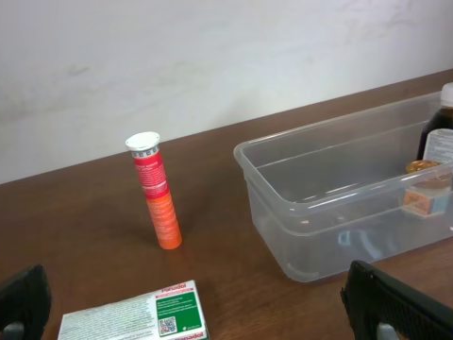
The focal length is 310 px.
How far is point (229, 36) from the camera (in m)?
0.583
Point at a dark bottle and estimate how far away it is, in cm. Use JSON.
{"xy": [449, 133], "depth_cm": 34.8}
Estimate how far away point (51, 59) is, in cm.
53.3
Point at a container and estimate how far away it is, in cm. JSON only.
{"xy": [327, 179], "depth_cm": 38.5}
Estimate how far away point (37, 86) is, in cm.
54.6
